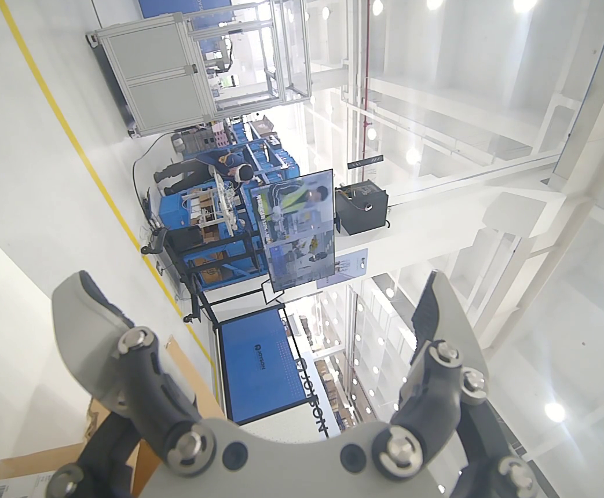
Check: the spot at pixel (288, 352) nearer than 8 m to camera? Yes
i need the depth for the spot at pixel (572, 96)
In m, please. 2.73 m
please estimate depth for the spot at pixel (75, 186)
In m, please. 1.55 m
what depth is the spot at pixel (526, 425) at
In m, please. 4.40 m
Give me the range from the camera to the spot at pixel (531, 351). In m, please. 4.86 m
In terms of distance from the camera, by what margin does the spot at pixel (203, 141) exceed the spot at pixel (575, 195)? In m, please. 1.87 m
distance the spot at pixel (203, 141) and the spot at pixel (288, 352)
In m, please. 4.07 m
